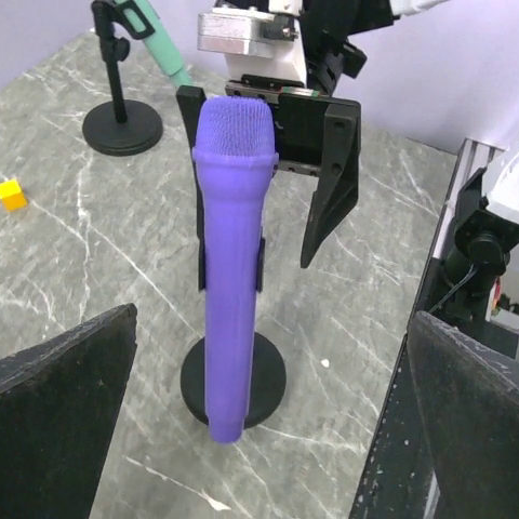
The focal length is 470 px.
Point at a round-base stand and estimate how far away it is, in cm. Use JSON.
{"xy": [118, 140], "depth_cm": 66.9}
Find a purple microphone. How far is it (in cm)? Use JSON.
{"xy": [236, 157], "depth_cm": 25.2}
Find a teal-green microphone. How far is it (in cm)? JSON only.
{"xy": [147, 29], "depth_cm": 56.1}
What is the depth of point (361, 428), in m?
0.48
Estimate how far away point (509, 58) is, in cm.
65.6
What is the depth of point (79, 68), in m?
0.78
